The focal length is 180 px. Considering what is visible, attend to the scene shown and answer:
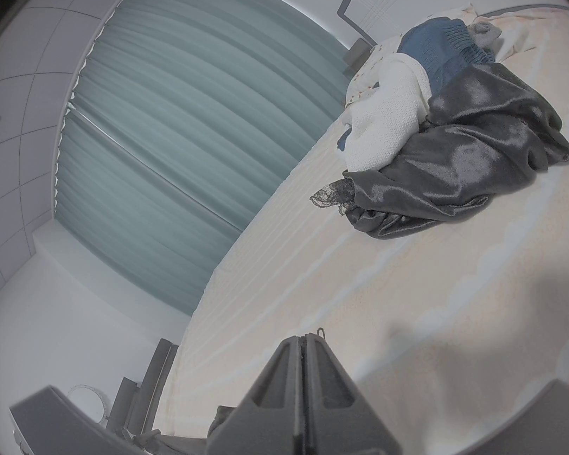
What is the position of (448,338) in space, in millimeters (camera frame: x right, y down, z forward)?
(97, 64, 71)

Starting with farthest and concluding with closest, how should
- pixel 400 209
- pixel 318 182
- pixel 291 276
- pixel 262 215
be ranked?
pixel 262 215 → pixel 318 182 → pixel 291 276 → pixel 400 209

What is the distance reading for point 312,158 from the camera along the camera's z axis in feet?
2.514

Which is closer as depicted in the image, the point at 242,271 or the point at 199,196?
the point at 242,271

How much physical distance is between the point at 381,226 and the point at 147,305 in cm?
290.6

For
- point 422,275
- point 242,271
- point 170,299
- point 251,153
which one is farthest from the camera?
point 170,299

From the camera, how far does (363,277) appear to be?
0.535 ft

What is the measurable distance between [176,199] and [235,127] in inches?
33.42

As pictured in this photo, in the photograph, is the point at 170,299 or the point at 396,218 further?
the point at 170,299

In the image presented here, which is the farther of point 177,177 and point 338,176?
point 177,177

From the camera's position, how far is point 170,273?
1.959 meters

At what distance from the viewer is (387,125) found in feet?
0.523

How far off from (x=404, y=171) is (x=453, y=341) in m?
0.144

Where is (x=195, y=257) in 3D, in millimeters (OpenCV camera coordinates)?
(-964, 310, 1850)

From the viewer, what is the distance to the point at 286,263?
333mm

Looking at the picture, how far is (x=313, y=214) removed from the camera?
37.1 cm

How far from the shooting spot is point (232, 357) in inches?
11.06

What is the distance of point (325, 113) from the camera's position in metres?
1.256

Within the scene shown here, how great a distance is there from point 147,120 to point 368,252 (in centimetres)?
193.5

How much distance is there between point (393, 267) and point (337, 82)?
1566 mm

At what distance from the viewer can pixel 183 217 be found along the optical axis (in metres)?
1.660

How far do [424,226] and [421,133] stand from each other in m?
0.090

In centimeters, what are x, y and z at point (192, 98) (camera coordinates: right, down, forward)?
(-74.1, -103.1, 121.3)
